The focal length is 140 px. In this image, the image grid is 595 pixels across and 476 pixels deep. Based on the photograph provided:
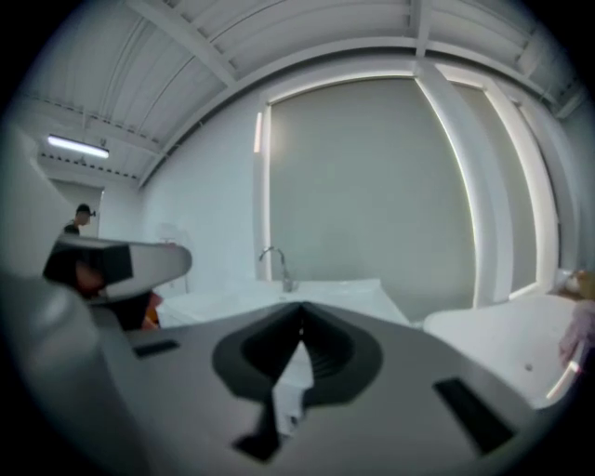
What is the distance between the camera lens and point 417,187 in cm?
72.4

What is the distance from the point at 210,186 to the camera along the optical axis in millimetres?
1161

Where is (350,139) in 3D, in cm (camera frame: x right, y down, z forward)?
(37.1, -71.1, 88.9)

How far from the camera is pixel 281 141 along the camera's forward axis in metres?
1.099

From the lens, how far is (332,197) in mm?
928

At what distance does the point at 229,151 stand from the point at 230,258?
0.977m

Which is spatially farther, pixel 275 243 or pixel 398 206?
pixel 275 243

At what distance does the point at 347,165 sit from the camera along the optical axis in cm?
89.6

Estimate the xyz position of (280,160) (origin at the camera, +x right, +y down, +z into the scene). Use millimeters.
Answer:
(-165, -637, 1092)

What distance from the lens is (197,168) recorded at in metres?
1.291

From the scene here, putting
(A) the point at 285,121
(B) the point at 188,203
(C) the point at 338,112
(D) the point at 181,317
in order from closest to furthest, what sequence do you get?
(D) the point at 181,317
(C) the point at 338,112
(A) the point at 285,121
(B) the point at 188,203

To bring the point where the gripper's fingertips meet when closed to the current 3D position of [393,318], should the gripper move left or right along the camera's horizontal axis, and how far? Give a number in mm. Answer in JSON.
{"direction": "right", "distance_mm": 301}

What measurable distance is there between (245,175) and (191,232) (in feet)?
2.868

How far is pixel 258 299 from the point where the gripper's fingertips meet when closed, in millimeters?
692

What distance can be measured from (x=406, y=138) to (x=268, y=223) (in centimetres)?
123.0

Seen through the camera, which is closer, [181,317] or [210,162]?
[181,317]

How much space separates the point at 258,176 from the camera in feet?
3.364

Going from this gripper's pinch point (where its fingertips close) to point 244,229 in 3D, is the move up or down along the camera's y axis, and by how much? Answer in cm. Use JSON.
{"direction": "up", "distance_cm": 10.2}

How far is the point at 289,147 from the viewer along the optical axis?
106.6 centimetres

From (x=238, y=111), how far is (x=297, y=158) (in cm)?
96.6

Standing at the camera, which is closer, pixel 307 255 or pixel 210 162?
pixel 307 255

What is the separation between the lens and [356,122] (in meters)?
0.870

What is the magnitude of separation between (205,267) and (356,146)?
5.230 feet

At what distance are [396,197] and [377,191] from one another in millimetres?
125

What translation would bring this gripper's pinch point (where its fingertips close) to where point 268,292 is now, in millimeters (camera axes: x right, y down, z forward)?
(-180, 280, 677)

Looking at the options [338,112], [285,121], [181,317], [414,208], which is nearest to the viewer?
[181,317]

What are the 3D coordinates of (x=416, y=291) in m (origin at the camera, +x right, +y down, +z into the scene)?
(0.744, 0.354, 0.705)
